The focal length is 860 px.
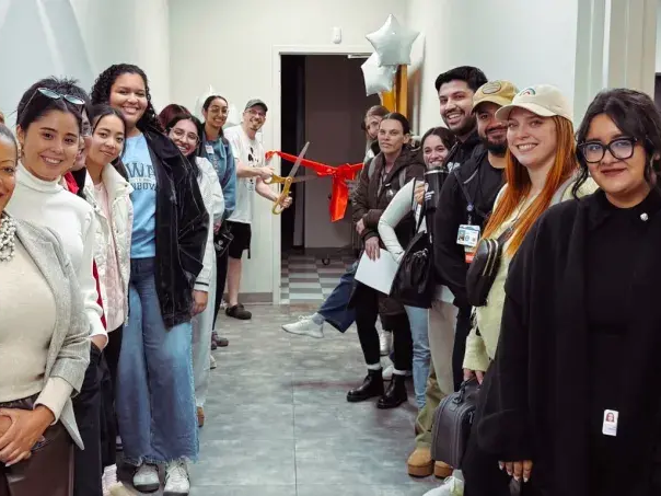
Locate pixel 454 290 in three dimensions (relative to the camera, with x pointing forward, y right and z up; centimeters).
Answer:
(305, 44, -15)

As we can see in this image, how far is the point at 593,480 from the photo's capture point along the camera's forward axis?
1.86 m

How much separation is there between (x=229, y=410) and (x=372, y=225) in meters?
1.21

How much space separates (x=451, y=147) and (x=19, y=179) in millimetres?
2064

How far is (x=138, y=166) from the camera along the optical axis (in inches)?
126

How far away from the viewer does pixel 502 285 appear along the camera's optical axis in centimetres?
240

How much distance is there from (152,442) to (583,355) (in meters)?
2.05

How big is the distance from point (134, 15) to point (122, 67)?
238 cm

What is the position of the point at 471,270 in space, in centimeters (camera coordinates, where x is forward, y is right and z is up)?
(246, 40, -7)

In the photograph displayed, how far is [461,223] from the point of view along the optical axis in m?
3.05

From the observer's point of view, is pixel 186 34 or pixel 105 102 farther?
pixel 186 34

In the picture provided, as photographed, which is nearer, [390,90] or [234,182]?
[234,182]

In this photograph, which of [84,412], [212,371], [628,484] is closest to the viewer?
[628,484]

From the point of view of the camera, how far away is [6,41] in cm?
268

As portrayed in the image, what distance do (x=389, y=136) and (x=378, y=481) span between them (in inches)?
68.9

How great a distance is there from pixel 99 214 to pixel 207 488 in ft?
4.13

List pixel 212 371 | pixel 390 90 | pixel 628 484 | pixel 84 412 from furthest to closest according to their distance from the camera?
pixel 390 90, pixel 212 371, pixel 84 412, pixel 628 484

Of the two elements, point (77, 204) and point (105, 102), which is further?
point (105, 102)

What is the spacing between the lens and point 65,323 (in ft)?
6.43

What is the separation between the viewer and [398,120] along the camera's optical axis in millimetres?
4385

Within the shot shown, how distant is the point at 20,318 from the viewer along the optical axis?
185 centimetres

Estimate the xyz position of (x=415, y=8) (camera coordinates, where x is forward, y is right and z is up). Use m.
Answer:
(7.21, 0.71, 2.01)

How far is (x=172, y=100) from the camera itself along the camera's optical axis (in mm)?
7463
